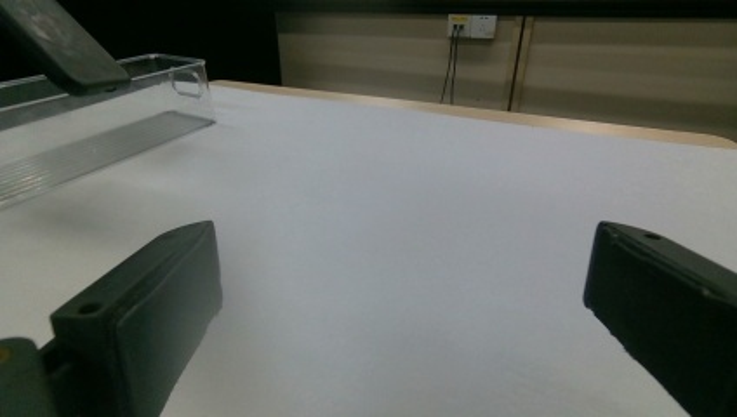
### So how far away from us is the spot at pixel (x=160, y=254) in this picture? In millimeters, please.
The camera is 74 millimeters from the spot at pixel (x=160, y=254).

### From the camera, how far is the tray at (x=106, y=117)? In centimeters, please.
The tray at (x=106, y=117) sits about 35.2 centimeters away.

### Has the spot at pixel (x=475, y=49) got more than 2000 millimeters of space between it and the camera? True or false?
False

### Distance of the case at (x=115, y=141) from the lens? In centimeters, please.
Estimated at 36.5 centimeters.

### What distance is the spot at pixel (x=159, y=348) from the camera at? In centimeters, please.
6.6 centimeters from the camera.

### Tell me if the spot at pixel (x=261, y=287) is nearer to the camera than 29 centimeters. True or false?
True

